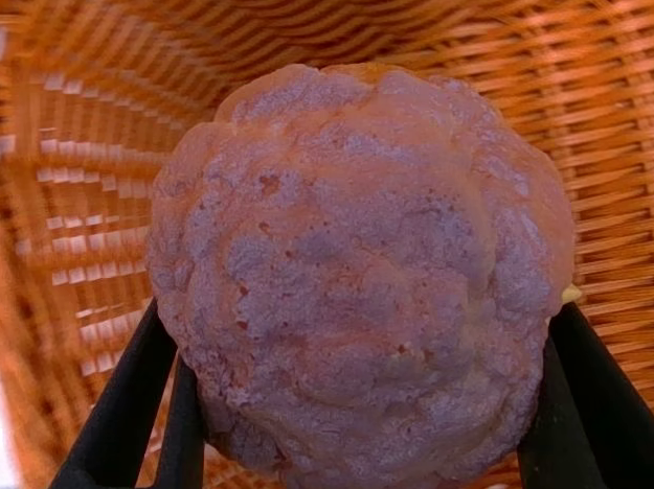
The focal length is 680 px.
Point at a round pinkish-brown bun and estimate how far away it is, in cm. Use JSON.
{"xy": [363, 236], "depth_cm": 8.9}
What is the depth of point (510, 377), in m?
0.098
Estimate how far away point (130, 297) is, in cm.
20.2
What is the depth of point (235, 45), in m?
0.202
